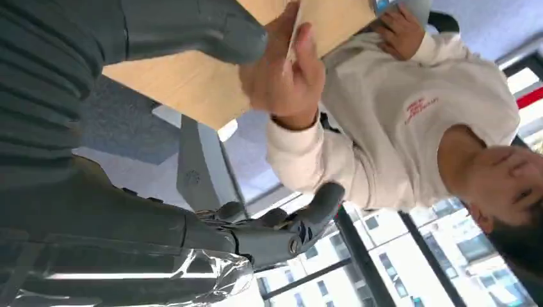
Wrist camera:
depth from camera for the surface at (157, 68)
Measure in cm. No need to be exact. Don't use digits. Forty-six centimetres.
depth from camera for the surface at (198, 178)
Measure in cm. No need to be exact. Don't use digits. One hundred thirty-eight centimetres.
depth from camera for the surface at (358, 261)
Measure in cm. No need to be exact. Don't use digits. Three hundred twenty-six centimetres.
